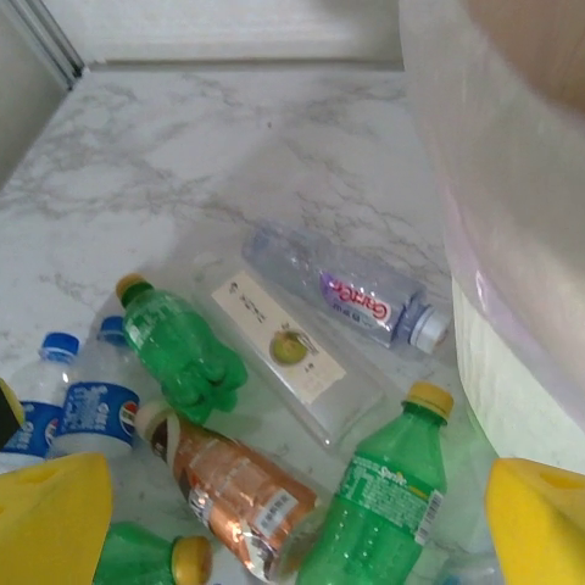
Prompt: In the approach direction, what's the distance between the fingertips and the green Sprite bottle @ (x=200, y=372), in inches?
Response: Close to 8.9 inches.

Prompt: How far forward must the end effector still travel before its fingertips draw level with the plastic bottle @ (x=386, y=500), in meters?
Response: About 0.132 meters.

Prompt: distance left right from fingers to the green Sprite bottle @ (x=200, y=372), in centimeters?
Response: It's 7.3 centimeters left.

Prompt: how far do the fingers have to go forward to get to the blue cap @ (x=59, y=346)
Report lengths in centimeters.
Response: Around 29.3 centimeters to go.

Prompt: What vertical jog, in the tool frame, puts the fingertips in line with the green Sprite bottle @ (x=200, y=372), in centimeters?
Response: The up/down move of the end effector in its own frame that lines it up with the green Sprite bottle @ (x=200, y=372) is 12.5 centimeters down.

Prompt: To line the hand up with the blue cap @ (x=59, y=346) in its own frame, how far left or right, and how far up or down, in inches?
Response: Aligning the claw with the blue cap @ (x=59, y=346) in the gripper frame takes 8.4 inches left and 5.7 inches down.

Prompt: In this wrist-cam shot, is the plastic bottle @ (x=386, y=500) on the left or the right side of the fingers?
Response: Easy: right.

